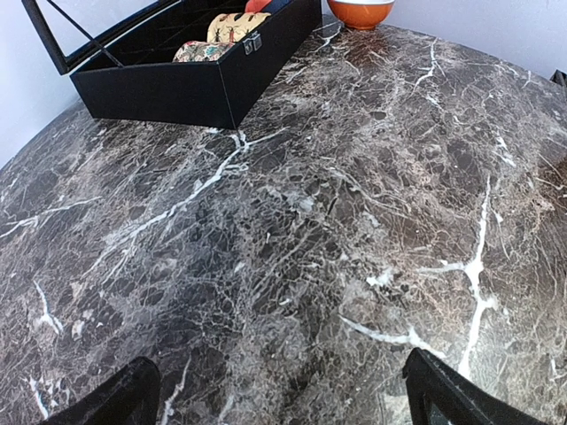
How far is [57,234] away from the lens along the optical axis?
0.245 metres

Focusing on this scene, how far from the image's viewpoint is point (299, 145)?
0.270 m

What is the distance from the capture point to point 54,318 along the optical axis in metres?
0.192

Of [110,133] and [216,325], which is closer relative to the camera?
[216,325]

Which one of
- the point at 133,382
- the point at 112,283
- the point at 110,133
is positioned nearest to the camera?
the point at 133,382

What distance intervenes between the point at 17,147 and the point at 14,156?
0.032 m

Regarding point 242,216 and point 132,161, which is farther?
point 132,161

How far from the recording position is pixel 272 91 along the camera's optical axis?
13.07 inches

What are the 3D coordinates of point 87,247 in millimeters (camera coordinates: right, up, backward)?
(-165, -30, -231)

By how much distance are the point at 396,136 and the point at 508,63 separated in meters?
0.327

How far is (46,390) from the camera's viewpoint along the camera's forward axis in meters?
0.156

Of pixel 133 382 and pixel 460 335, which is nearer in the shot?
pixel 133 382

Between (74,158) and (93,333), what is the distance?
0.777 feet

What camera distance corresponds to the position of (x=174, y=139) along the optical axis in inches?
11.85

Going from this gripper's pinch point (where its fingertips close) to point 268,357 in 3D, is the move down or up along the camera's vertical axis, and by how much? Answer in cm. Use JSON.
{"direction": "down", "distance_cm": 3.1}

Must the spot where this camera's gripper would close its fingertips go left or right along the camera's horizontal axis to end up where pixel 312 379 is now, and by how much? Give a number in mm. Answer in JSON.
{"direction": "right", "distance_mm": 18}

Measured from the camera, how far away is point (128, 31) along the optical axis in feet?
1.235

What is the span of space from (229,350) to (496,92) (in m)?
0.414

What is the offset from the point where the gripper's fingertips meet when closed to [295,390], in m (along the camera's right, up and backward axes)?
(0.009, -0.046, -0.060)

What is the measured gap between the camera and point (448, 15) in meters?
0.411

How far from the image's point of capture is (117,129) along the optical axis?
1.099ft

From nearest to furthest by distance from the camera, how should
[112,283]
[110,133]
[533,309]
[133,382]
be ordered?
[133,382] → [533,309] → [112,283] → [110,133]

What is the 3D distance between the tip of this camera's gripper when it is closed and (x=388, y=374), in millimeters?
92

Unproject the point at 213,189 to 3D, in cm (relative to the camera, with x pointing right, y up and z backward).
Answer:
(-5.2, 2.0, -25.0)

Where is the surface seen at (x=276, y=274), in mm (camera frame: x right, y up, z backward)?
(1, -40, -198)

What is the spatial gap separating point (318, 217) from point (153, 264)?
0.128 meters

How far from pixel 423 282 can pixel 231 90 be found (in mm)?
228
